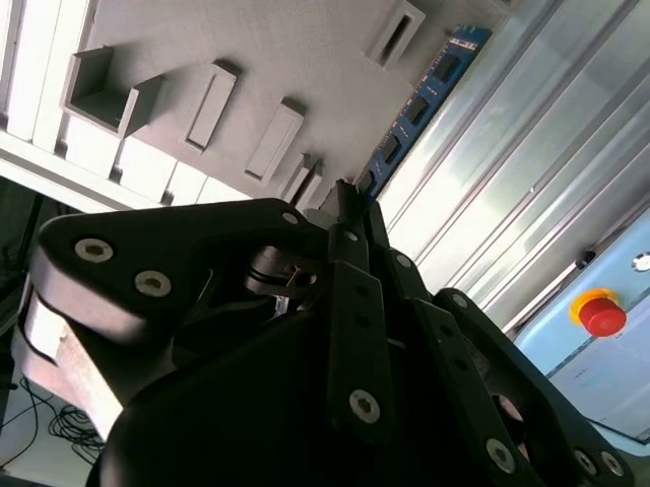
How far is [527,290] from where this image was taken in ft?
1.14

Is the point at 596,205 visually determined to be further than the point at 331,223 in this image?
Yes

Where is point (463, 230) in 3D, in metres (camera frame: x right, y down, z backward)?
(0.110, -0.008, -0.318)

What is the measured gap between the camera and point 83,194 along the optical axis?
0.989ft

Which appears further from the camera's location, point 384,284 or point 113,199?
point 113,199

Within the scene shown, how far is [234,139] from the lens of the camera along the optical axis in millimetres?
274

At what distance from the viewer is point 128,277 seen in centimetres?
7.3

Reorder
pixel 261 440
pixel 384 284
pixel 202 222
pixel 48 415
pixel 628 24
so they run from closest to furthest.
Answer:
pixel 261 440, pixel 202 222, pixel 384 284, pixel 628 24, pixel 48 415

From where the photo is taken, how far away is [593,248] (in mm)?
324

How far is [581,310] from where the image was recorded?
0.31 meters

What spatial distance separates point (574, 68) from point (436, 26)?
97 mm

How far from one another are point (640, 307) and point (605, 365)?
0.07 meters

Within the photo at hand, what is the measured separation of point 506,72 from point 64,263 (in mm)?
273

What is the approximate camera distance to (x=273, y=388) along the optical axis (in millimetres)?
70

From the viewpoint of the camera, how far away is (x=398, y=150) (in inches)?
5.96

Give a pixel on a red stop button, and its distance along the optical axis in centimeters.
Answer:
(604, 311), 29.4 centimeters

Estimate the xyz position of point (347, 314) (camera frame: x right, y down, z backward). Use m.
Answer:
(0.005, 0.016, -0.087)
